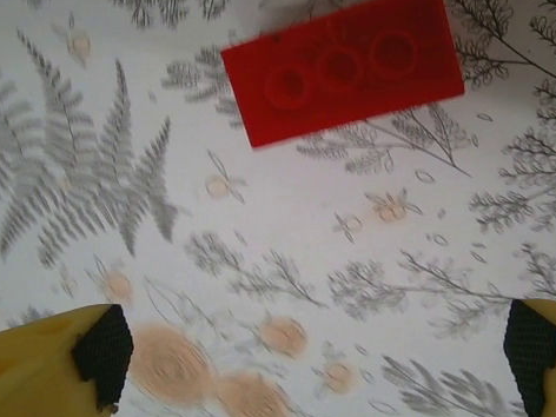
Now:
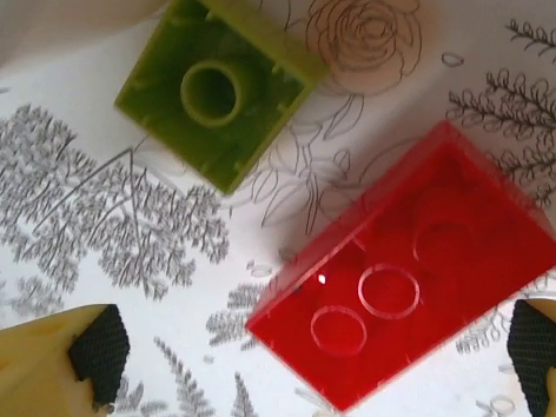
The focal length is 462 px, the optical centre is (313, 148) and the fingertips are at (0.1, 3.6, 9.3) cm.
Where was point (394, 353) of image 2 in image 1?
[315, 119]
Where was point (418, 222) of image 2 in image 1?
[386, 29]
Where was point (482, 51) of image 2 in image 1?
out of view
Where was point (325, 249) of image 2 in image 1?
[311, 23]
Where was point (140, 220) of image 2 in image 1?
out of view
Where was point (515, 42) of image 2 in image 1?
out of view
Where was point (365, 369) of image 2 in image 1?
[289, 123]
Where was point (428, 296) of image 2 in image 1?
[361, 85]
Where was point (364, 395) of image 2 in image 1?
[277, 142]
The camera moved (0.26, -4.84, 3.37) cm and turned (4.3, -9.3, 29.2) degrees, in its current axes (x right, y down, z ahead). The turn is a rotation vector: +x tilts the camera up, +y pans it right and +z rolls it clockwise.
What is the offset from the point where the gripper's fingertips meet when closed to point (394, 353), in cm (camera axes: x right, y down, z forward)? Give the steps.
Same point in image 1: (315, 119)
Lens distortion: small
With the camera's turn undone = (315, 119) rotated by (-4.3, 9.3, -29.2) degrees = (381, 136)
Disparity in y = 136 - 353 = -217 px
Pixels from centre = 136 - 148 = -12 px
Depth = (focal length * move down - pixels from centre * move ahead) / disparity = (462 * (-4.84) - (-12) * 3.37) / (-217) = (-2236.08 - (-40.44)) / (-217) = -2195.64 / (-217) = 10.1 cm
Right of the camera = (x - centre x) * depth / focal length = (394 - 313) * 10.1 / 462 = 1.8 cm
Down from the camera = (y - centre y) * depth / focal length = (353 - 148) * 10.1 / 462 = 4.5 cm
Offset = (right, down, depth) - fingertips = (1.8, 4.5, 10.1) - (0.1, 3.6, 9.3) = (1.7, 0.9, 0.8) cm
Between the fingers? maybe
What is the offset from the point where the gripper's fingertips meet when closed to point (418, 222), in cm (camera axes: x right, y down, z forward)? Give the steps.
Same point in image 1: (386, 29)
Lens distortion: small
With the camera's turn undone = (386, 29) rotated by (-4.3, 9.3, -29.2) degrees = (400, 22)
Disparity in y = 22 - 222 = -200 px
Pixels from centre = 22 - 148 = -126 px
Depth = (focal length * move down - pixels from centre * move ahead) / disparity = (462 * (-4.84) - (-126) * 3.37) / (-200) = (-2236.08 - (-424.62)) / (-200) = -1811.46 / (-200) = 9.1 cm
Right of the camera = (x - centre x) * depth / focal length = (418 - 313) * 9.1 / 462 = 2.1 cm
Down from the camera = (y - centre y) * depth / focal length = (222 - 148) * 9.1 / 462 = 1.5 cm
Offset = (right, down, depth) - fingertips = (2.1, 1.5, 9.1) - (0.1, 3.6, 9.3) = (2.0, -2.1, -0.2) cm
Between the fingers? no
